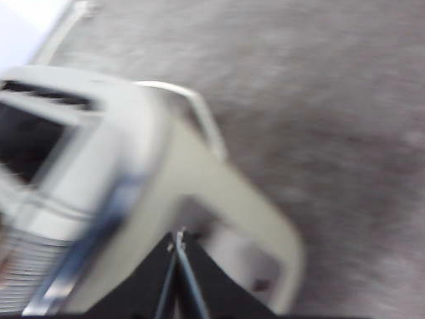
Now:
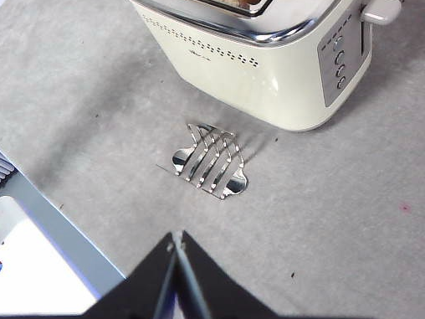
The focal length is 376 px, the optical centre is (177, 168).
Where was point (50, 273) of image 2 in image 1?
out of view
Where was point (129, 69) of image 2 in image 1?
hidden
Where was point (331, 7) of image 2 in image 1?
hidden
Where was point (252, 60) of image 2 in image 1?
out of view
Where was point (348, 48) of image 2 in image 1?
out of view
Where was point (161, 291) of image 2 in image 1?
on the gripper
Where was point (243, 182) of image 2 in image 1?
out of view
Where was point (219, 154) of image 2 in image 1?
out of view
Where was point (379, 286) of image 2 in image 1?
out of view
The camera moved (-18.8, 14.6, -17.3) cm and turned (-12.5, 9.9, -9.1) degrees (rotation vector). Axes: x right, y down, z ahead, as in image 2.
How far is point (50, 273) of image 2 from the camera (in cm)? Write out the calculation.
Same point in image 1: out of view, so can't triangulate
Estimated depth: about 52.9 cm
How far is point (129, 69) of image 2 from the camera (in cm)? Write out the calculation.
Same point in image 1: hidden, so can't triangulate
Estimated depth: about 61.7 cm
